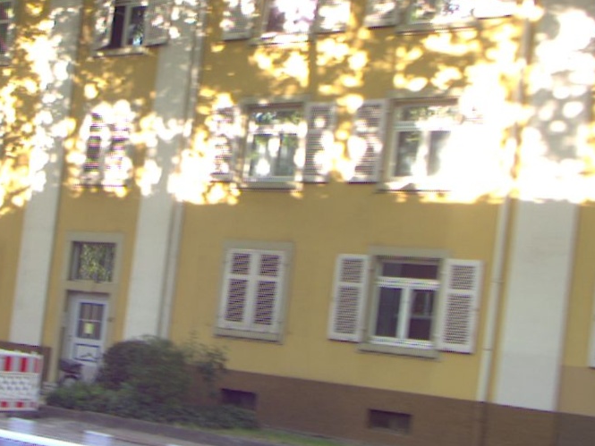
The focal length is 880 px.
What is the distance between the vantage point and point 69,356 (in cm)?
1941

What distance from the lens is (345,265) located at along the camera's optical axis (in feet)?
57.3

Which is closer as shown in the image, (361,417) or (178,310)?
(361,417)

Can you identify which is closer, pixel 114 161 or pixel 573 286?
pixel 573 286

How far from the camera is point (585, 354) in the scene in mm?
15849

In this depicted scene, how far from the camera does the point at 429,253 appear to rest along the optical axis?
55.8ft

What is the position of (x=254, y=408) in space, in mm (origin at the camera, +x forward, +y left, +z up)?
(17712, 839, -3578)

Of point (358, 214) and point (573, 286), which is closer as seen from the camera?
point (573, 286)

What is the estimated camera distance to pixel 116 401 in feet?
49.6

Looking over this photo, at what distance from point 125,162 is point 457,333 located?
7937 mm

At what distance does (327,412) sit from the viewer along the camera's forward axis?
16956mm

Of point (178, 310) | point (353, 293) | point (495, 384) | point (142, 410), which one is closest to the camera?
point (142, 410)

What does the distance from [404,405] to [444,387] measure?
2.47ft

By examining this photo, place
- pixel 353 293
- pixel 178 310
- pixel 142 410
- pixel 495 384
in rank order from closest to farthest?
1. pixel 142 410
2. pixel 495 384
3. pixel 353 293
4. pixel 178 310

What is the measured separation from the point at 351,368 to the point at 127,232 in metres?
5.72

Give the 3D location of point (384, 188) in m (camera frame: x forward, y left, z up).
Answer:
(17.54, -1.57, 0.59)

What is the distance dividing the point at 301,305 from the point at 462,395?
343cm

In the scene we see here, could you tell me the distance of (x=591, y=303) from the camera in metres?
16.0

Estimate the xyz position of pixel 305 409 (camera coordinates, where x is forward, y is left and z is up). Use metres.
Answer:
(17.16, -0.16, -3.46)

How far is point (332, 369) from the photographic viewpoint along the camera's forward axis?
17209 millimetres

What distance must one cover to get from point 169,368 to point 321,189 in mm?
4927

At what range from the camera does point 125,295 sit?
18943 millimetres

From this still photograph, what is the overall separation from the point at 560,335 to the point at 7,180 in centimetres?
1261
